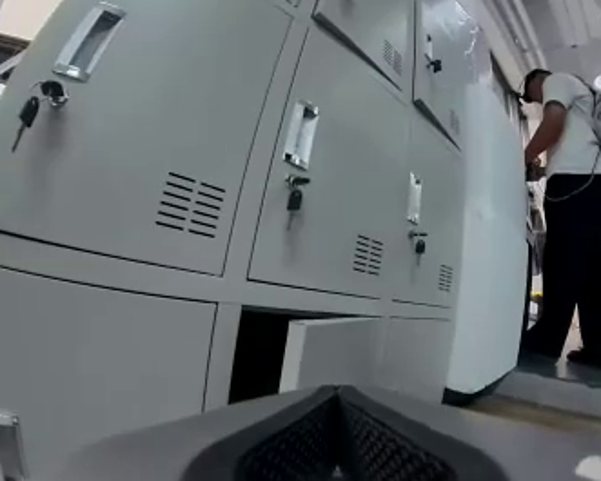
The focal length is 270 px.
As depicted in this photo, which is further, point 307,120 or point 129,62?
point 307,120

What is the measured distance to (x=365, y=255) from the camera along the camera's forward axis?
447 mm

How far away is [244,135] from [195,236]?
0.140m

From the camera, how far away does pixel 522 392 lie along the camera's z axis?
683mm

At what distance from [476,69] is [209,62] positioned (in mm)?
1107

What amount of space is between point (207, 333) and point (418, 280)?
42.2 centimetres

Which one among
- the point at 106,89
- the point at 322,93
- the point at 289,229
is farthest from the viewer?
the point at 322,93

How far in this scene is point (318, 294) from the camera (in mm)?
389

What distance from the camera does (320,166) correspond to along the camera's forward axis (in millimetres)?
401

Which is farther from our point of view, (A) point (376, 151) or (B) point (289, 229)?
(A) point (376, 151)

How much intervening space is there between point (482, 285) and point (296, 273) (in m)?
0.544

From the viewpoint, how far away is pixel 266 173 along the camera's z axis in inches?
13.84

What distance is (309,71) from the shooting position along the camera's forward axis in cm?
39.6

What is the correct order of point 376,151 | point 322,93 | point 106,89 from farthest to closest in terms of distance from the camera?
point 376,151 → point 322,93 → point 106,89

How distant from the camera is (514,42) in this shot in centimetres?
325.7

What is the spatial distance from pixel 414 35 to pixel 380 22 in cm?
16.2

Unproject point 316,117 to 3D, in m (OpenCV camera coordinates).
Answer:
(0.022, -0.188, 0.400)

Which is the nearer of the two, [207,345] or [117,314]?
[117,314]

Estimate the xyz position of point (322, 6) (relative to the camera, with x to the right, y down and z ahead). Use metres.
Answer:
(0.025, -0.408, 0.398)

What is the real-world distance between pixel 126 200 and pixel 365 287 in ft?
1.181

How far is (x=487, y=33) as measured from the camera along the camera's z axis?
3.156 metres

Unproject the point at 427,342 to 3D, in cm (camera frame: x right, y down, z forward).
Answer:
(28.2, 23.0, 54.8)

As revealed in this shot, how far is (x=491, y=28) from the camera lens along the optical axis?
3.038 metres
